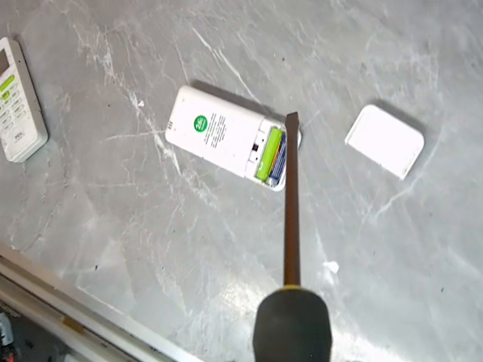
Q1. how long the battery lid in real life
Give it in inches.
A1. 2.2 in

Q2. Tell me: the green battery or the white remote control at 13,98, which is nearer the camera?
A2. the green battery

